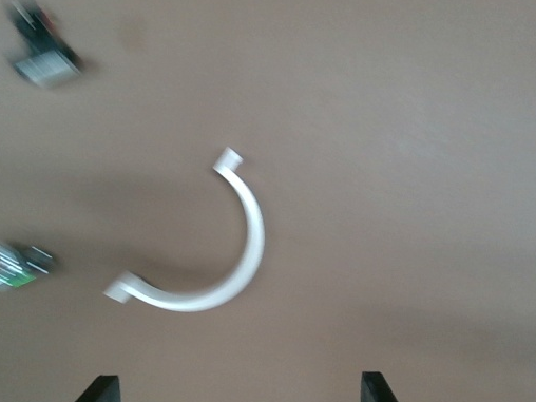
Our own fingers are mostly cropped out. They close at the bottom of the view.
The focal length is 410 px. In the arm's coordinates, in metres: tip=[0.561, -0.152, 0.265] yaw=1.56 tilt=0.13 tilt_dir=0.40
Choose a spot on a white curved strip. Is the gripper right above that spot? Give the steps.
White curved strip: pixel (128, 286)
Spot straight below the gripper: (244, 233)
Gap right in the picture ~ -0.119 m
Gap up in the picture ~ -0.047 m
Picture right, in the arm's axes = (cos(yaw), sin(yaw)) = (cos(1.56), sin(1.56)) = (0.011, 1.000)
Picture up, in the arm's axes = (-sin(yaw), cos(yaw)) = (-1.000, 0.011)
Move = gap right * picture right + gap up * picture up = -0.119 * (0.011, 1.000) + (-0.047) * (-1.000, 0.011) = (0.046, -0.120) m
New position = tip + move = (0.561, -0.152) + (0.046, -0.120) = (0.607, -0.272) m
Distance to move = sqrt(0.046**2 + (-0.120)**2) = 0.129 m
Lined up (within 0.02 m)? 0.129 >= 0.02, so no
